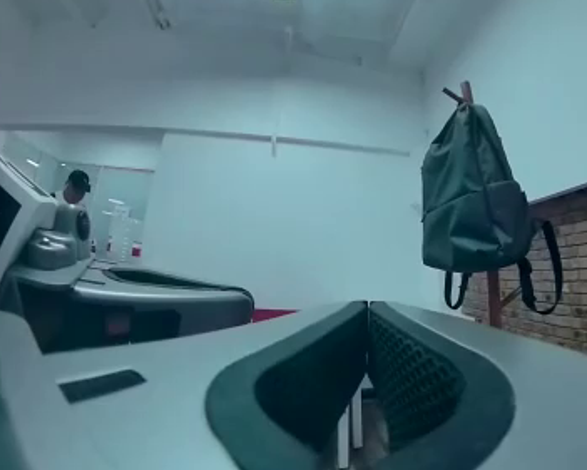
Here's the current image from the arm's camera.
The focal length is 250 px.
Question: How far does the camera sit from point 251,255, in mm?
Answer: That's 2023 mm.

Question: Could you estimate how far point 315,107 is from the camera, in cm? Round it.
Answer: Looks like 210 cm.

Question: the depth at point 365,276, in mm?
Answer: Its depth is about 1973 mm.

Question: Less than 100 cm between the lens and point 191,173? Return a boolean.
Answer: false

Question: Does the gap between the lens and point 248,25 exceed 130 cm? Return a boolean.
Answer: true

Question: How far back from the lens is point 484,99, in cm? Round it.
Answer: 120 cm.

